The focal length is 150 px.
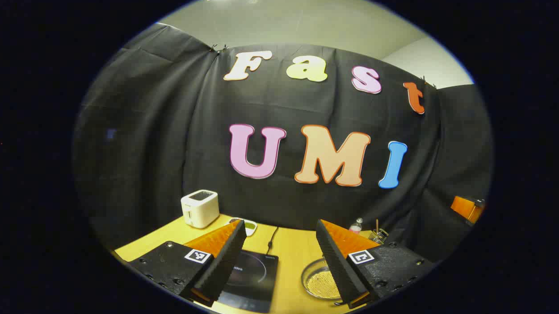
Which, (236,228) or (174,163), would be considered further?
(174,163)

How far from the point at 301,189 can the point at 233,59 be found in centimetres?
114.1

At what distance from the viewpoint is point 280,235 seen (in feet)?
2.11

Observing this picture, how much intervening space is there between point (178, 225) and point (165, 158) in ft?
1.51

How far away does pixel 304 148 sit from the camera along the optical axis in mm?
734

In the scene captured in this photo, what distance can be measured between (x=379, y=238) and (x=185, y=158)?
1.31 metres

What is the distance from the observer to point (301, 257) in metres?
0.46

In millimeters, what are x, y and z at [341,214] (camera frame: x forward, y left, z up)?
(719, -361, -380)

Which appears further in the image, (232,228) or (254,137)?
(254,137)

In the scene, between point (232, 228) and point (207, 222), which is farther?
point (207, 222)

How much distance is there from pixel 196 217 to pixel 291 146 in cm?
61.9

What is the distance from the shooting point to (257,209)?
0.75 meters

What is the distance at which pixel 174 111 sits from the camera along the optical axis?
67.7cm

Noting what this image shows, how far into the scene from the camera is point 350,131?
705mm

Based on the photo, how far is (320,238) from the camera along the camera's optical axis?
0.401ft

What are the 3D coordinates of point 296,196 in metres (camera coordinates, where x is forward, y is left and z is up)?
(0.735, -0.091, -0.243)

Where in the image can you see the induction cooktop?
(250,276)

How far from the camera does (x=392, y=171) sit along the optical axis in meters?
0.68
